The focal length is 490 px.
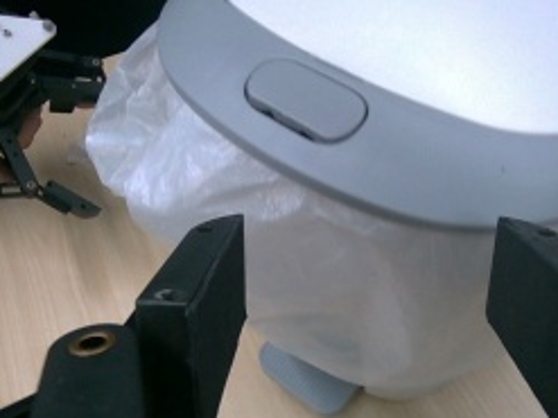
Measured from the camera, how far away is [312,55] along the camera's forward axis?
0.16 metres

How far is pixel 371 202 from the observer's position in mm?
133

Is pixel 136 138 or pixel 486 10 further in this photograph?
pixel 136 138

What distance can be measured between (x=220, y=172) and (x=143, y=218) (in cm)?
3.8

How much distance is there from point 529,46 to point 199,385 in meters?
0.15

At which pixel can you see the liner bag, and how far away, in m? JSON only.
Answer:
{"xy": [184, 159], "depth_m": 0.157}

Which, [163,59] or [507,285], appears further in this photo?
[163,59]

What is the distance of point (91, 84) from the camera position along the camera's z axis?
15.67 inches

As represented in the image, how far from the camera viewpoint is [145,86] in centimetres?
19.3

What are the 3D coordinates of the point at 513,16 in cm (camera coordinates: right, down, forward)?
(8.1, -6.6, 16.2)

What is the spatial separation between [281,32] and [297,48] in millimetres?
10

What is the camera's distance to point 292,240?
0.16 m

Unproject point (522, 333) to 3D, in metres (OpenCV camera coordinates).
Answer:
(0.044, 0.023, 0.085)

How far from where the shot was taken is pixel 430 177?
0.432ft

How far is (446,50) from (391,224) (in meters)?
0.06

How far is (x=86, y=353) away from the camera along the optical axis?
0.218 ft

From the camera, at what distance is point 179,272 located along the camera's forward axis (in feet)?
0.26

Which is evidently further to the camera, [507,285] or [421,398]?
[421,398]
